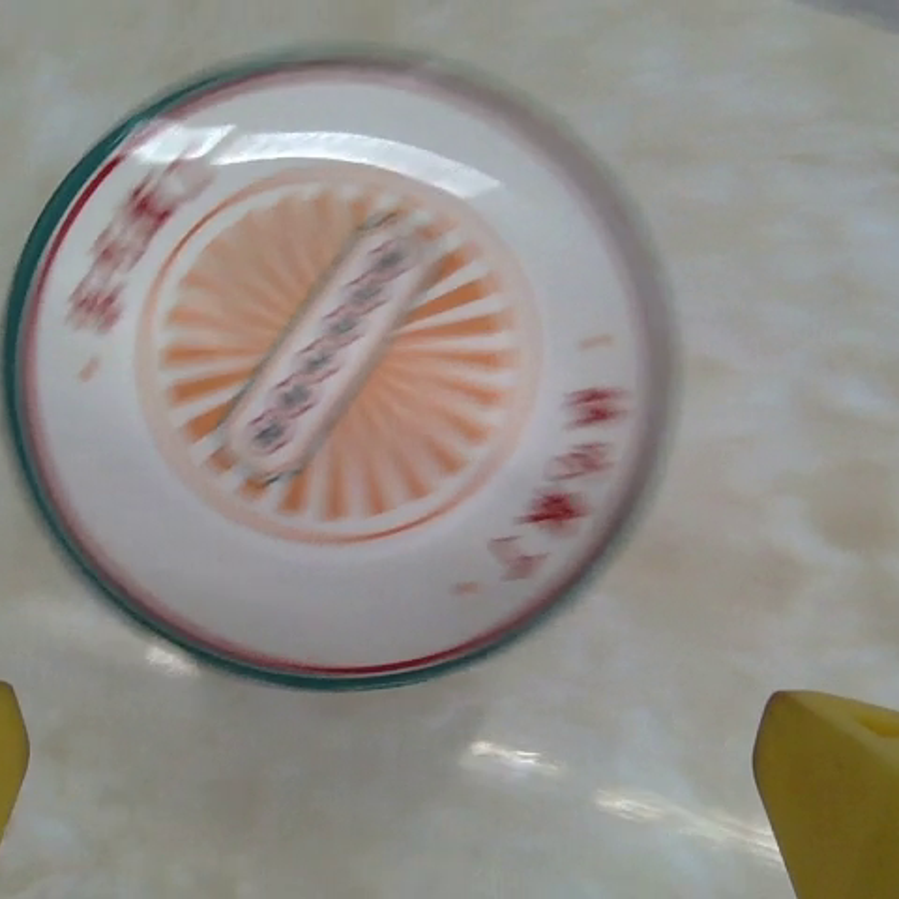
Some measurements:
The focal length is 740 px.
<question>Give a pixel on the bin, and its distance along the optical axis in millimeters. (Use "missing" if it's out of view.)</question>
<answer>missing</answer>
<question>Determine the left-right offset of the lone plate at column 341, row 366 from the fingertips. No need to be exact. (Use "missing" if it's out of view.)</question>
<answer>left by 17 millimeters</answer>
